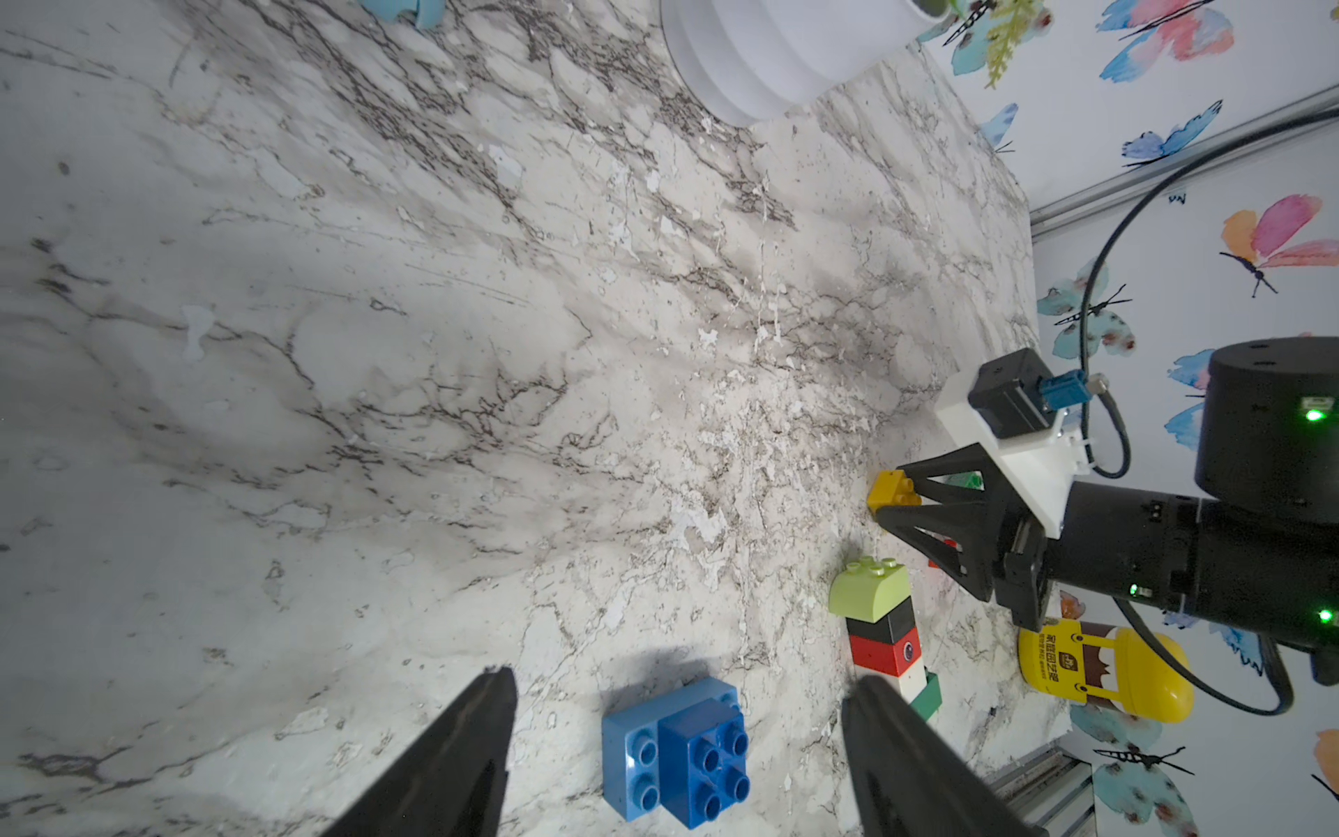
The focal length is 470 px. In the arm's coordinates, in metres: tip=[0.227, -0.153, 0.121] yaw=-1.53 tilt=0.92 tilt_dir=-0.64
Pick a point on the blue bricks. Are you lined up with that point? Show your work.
Blue bricks: at (681, 755)
Spot straight below the gripper: (488, 615)
Offset right in the picture ≈ 0.067 m
Offset up in the picture ≈ -0.053 m
Picture right, in the arm's axes = (cos(yaw), sin(yaw)) = (cos(-1.53), sin(-1.53)) = (0.041, -0.999)
Picture up, in the arm's axes = (-sin(yaw), cos(yaw)) = (0.999, 0.041)
Move = offset right × picture right + offset up × picture up = 0.067 × (0.041, -0.999) + (-0.053) × (0.999, 0.041) = (-0.050, -0.069) m
Target = tip + move = (0.227, -0.153) + (-0.050, -0.069) = (0.177, -0.222) m
Length of the move = √((-0.050)² + (-0.069)²) = 0.085 m
Lined up (within 0.02 m)? 0.085 ≥ 0.02, so no
